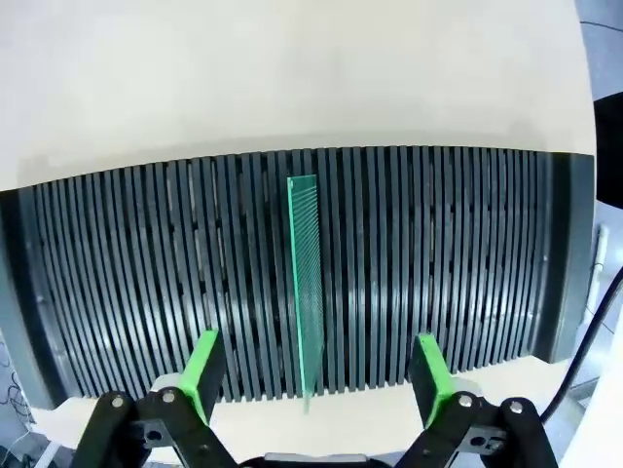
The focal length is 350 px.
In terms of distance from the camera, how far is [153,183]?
8.13 inches

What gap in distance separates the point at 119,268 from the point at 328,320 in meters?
0.151

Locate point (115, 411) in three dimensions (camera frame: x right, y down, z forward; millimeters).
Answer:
(-56, 48, 80)

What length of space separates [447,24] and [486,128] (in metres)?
0.089

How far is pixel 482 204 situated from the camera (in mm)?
231

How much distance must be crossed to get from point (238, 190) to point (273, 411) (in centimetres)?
18.4

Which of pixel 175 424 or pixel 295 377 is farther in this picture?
pixel 295 377

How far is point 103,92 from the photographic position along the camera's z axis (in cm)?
20.9

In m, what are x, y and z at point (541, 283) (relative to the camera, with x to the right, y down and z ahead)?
(0.193, 0.034, 0.247)

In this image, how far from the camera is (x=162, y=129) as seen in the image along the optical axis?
220mm

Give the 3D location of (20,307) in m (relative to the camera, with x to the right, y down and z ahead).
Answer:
(-0.216, 0.048, 0.190)

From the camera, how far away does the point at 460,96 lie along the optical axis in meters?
0.236

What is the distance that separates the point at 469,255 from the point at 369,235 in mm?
81

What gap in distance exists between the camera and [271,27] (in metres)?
0.213

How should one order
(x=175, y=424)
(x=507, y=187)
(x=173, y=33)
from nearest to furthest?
(x=175, y=424)
(x=173, y=33)
(x=507, y=187)

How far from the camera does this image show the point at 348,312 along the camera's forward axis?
0.237 meters

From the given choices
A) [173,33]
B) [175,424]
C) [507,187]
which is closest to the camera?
[175,424]

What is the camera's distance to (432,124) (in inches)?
9.38

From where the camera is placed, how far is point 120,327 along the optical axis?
223mm

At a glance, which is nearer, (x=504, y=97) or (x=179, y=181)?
(x=179, y=181)

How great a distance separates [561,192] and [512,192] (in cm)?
4.6

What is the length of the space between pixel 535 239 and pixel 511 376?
149 millimetres

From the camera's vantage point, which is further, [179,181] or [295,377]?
[295,377]
